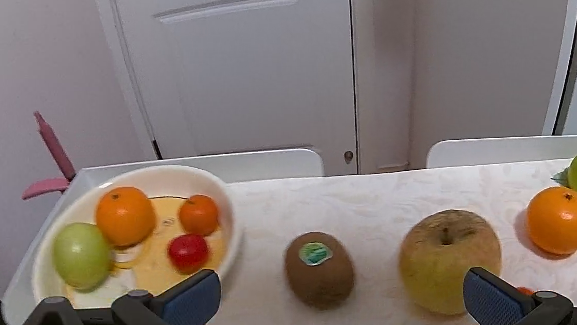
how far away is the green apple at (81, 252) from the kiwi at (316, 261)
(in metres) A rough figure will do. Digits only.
0.19
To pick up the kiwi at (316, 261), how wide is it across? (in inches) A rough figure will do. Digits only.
2
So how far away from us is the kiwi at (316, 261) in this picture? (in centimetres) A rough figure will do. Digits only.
26
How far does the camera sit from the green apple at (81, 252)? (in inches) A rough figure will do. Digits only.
10
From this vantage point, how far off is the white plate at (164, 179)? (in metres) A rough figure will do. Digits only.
0.36
